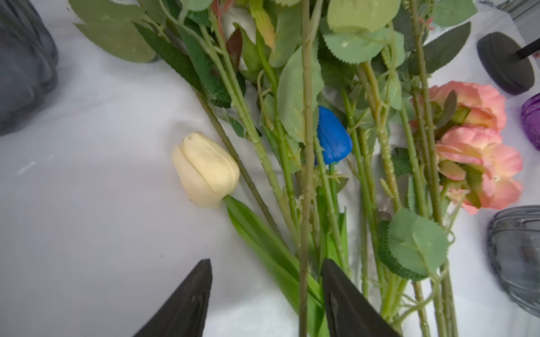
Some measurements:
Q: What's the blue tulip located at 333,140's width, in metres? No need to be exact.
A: 0.02 metres
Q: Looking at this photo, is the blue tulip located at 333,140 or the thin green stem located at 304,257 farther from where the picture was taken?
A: The blue tulip
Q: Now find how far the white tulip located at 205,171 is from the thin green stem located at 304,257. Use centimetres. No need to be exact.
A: 7 centimetres
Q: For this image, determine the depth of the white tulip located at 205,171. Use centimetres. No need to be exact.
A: 10 centimetres
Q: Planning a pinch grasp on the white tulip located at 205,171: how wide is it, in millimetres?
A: 38 millimetres
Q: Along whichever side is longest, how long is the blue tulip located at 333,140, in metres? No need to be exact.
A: 0.04 metres
